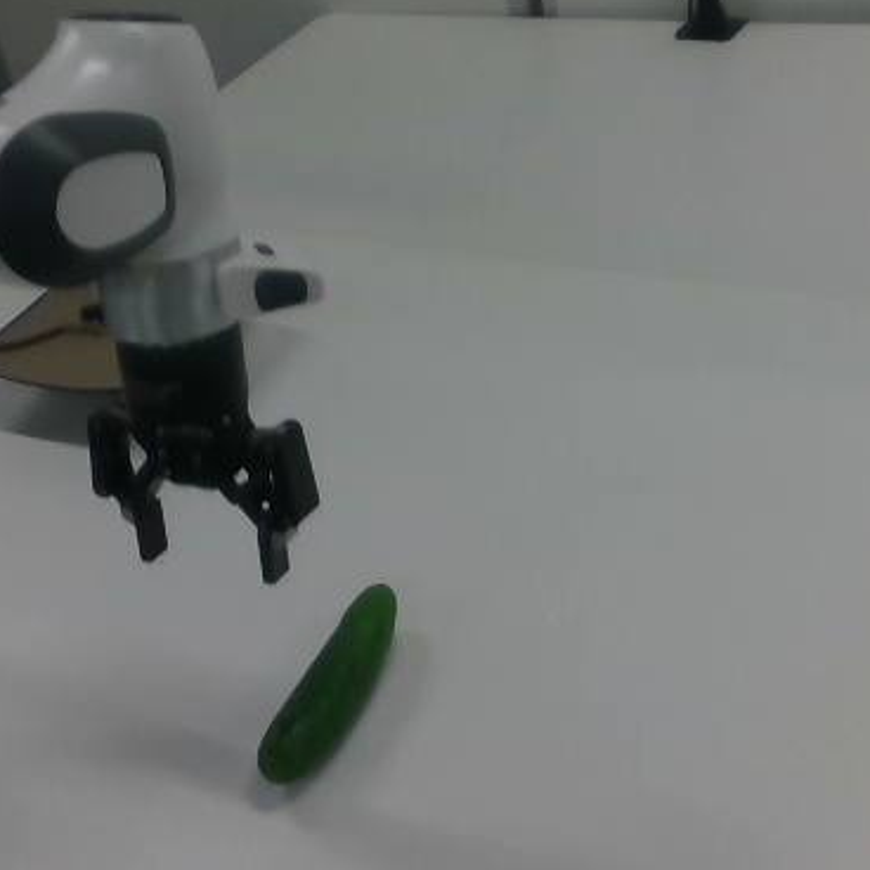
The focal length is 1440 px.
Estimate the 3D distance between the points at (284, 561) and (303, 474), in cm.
6.0
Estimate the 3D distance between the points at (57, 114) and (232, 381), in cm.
20.2
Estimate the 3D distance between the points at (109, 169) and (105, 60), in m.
0.065
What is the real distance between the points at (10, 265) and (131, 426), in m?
0.201
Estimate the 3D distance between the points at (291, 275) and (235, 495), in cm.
13.8
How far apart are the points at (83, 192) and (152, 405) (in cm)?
16.6
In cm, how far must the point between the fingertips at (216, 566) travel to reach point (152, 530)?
4.8
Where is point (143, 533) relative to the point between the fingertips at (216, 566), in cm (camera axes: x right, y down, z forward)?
-4.7, -2.1, 0.2
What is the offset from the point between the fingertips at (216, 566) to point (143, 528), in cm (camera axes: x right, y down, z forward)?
-4.7, -2.4, 0.1
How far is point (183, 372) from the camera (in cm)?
82.4
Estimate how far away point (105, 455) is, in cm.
90.1
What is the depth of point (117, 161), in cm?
72.4
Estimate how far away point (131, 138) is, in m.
0.735
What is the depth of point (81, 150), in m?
0.711
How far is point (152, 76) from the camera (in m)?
0.760
